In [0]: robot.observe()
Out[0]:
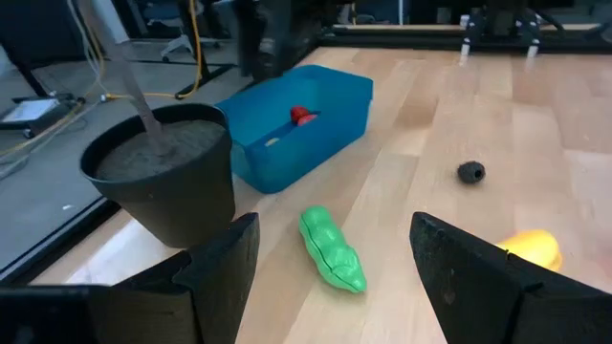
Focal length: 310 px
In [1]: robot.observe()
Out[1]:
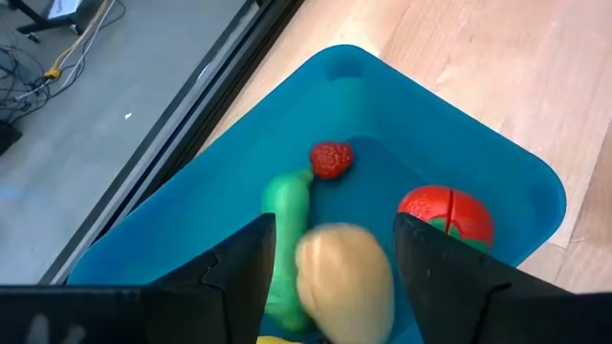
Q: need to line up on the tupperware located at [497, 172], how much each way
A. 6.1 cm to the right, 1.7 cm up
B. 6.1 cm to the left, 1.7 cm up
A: A. 6.1 cm to the right, 1.7 cm up
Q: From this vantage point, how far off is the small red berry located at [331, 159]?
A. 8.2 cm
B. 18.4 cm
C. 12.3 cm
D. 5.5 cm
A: B. 18.4 cm
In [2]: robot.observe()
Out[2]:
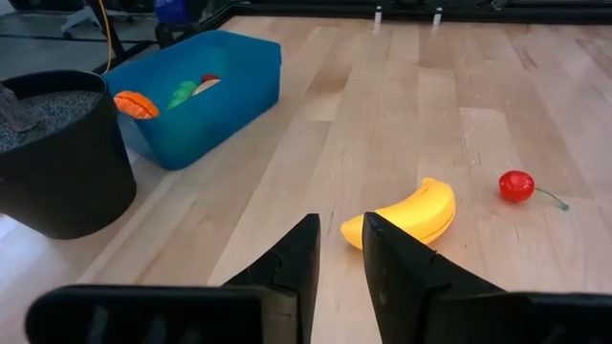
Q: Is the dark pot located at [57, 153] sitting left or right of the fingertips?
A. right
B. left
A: B. left
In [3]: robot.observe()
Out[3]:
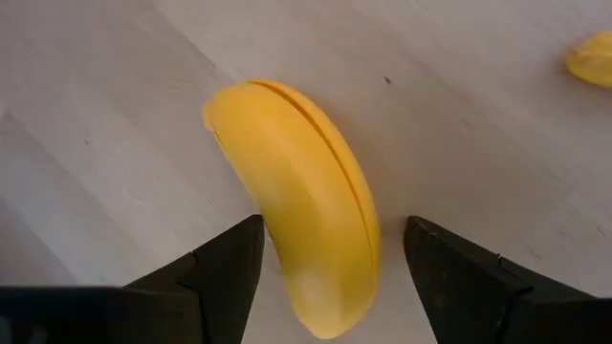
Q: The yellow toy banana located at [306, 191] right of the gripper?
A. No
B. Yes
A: A. No
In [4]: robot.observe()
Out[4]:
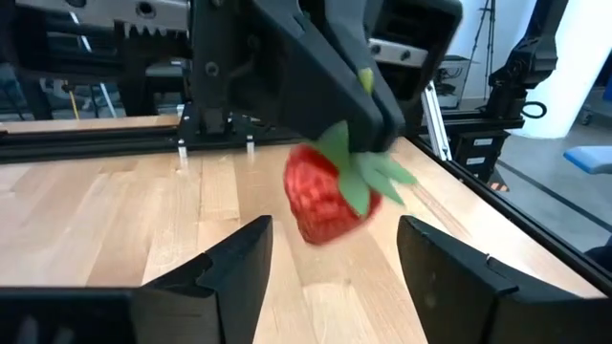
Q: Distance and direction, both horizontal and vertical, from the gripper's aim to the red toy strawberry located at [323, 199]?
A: 0.6 cm to the left, 2.0 cm up
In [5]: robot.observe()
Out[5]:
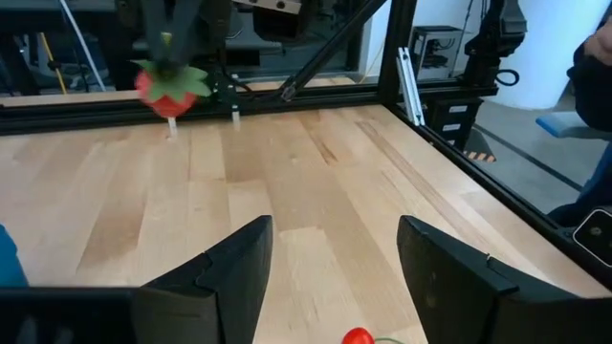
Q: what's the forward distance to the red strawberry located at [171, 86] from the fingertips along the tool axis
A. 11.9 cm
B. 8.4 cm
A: B. 8.4 cm
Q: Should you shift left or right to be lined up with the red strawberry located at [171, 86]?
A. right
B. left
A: B. left
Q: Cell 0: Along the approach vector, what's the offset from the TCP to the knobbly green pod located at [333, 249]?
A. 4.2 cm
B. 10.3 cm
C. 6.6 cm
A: B. 10.3 cm
